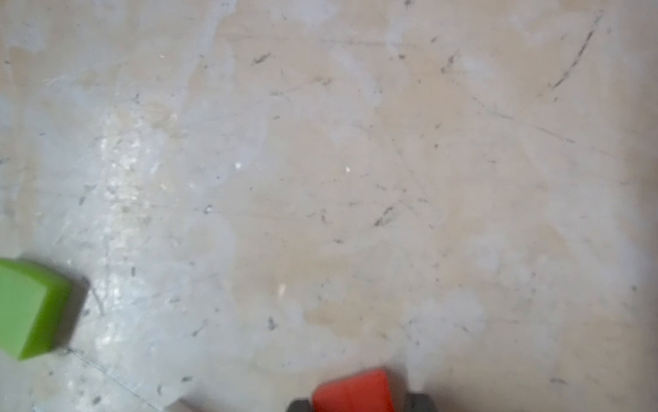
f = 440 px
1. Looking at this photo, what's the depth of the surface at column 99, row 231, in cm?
11.3
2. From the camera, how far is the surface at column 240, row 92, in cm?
11.4
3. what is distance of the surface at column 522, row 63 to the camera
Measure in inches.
4.2
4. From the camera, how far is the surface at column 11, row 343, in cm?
10.3
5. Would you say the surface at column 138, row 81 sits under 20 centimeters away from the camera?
Yes
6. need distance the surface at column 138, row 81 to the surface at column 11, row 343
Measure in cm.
6.4
